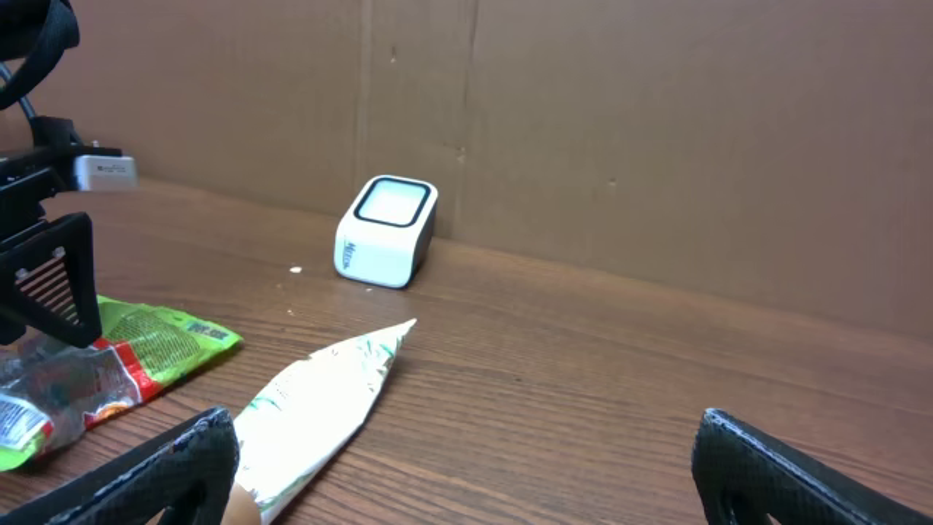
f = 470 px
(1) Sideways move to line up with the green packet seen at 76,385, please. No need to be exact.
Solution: To line the gripper up with the green packet seen at 76,385, it needs to move 249 mm to the left.
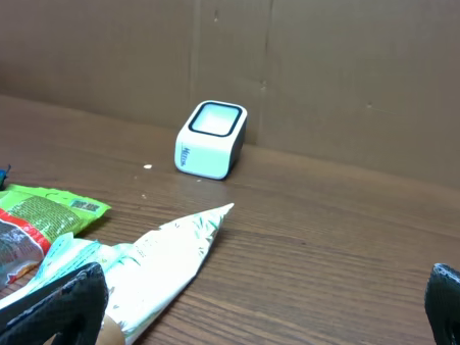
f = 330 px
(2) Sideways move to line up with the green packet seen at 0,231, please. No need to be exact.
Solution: To line the gripper up with the green packet seen at 0,231, it needs to move 255 mm to the left.
